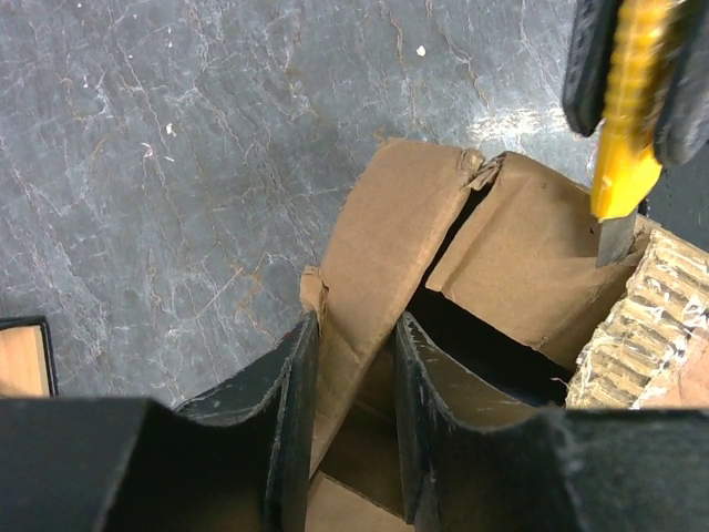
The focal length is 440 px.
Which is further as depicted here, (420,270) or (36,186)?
(36,186)

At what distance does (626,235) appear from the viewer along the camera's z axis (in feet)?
0.383

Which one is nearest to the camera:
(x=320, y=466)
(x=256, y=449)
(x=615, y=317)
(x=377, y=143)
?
(x=256, y=449)

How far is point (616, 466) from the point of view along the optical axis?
31 millimetres

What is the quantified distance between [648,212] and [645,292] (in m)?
0.255

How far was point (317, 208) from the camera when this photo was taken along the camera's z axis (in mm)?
339

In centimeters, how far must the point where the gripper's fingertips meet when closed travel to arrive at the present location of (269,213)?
21.3

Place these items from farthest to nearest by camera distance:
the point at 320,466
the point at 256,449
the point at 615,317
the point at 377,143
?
the point at 377,143 → the point at 320,466 → the point at 615,317 → the point at 256,449

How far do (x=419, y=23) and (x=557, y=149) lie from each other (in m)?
0.141

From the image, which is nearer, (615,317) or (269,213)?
(615,317)

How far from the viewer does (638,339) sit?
0.389 feet

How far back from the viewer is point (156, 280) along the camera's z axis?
0.348m

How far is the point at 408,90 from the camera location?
329 mm

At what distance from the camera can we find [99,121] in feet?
1.117

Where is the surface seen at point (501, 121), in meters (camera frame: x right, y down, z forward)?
(0.106, -0.111, 0.328)

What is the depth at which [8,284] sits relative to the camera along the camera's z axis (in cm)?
35.3

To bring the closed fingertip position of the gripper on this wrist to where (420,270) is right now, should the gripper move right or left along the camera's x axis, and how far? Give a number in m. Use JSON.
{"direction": "right", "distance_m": 0.019}

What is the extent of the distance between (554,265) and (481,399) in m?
0.065

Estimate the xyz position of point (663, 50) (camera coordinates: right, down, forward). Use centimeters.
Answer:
(5.3, -3.8, 7.6)

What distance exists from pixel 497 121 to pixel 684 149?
0.267 meters

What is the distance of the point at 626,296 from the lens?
12.0 cm

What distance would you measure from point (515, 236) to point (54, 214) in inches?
14.47

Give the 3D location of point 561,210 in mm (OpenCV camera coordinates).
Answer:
(57, -17, 124)

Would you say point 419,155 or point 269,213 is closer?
point 419,155

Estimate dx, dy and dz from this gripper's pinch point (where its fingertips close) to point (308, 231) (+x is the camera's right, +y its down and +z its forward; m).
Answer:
(-0.039, -0.047, 0.191)

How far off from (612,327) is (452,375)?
58 mm

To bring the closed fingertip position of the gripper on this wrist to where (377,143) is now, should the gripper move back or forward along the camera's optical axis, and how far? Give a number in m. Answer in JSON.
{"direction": "forward", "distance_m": 0.184}
